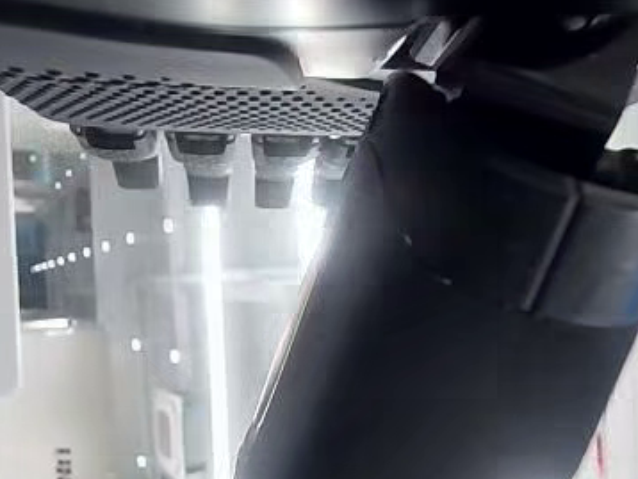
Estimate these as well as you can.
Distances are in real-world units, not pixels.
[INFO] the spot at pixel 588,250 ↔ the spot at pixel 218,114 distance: 61 mm
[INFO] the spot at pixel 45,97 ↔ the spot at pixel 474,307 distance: 64 mm
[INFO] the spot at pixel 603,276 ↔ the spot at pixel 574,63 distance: 19 mm
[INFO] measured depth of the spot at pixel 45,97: 74 mm
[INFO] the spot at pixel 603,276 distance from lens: 48 mm
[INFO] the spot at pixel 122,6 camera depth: 47 mm
